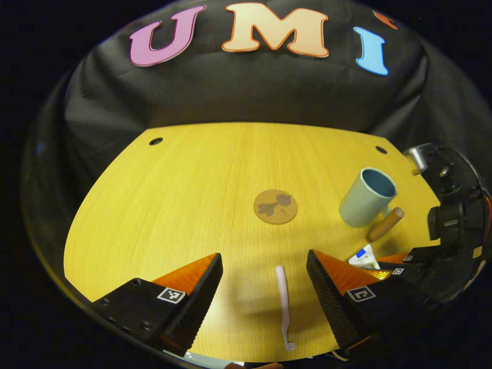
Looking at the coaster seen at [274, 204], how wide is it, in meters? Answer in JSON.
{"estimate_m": 0.079}
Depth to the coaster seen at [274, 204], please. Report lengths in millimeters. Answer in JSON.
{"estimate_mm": 291}
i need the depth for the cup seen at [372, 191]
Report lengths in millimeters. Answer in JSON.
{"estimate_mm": 207}
